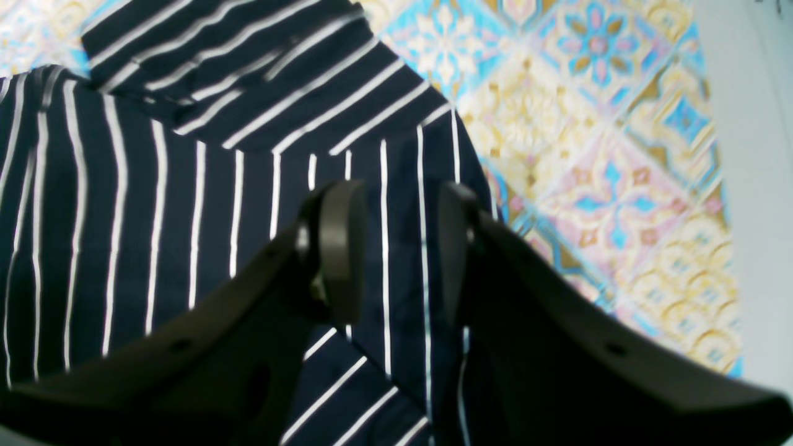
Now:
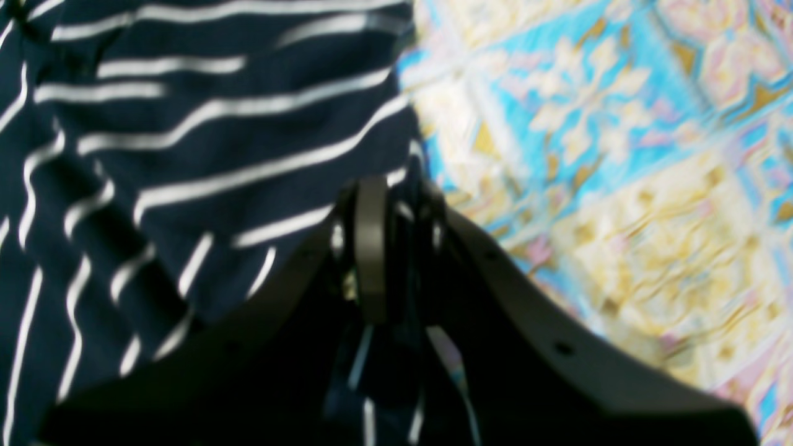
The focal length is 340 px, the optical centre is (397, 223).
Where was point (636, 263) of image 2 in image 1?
[502, 124]
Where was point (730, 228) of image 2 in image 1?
[547, 86]
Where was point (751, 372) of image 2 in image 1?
[584, 158]
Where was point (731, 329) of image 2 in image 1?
[565, 139]
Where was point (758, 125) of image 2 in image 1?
[545, 23]
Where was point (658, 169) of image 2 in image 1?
[497, 68]
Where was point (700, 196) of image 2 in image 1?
[525, 75]
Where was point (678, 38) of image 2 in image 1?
out of view
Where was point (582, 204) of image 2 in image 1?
[461, 103]
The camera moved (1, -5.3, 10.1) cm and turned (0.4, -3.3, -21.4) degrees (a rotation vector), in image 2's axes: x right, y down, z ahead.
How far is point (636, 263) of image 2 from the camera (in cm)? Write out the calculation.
Same point in image 1: (502, 124)
Lens distortion: small
With the camera's turn undone = (502, 124) rotated by (-0.4, 3.3, 21.4) degrees = (553, 174)
Parallax in y = 174 - 263 = -89 px
Pixels from centre = 174 - 223 = -49 px
Depth = (focal length * move down - pixels from centre * move ahead) / parallax = (340 * (-5.3) - (-49) * 10.1) / (-89) = (-1802 - (-494.9)) / (-89) = -1307.1 / (-89) = 14.7 cm
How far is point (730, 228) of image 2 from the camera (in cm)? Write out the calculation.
Same point in image 1: (547, 86)
Lens distortion: small
With the camera's turn undone = (547, 86) rotated by (-0.4, 3.3, 21.4) degrees = (611, 154)
Parallax in x = 611 - 730 = -119 px
Pixels from centre = 611 - 397 = 214 px
Depth = (focal length * move right - pixels from centre * move ahead) / parallax = (340 * 1 - 214 * 10.1) / (-119) = (340 - 2161.4) / (-119) = -1821.4 / (-119) = 15.3 cm
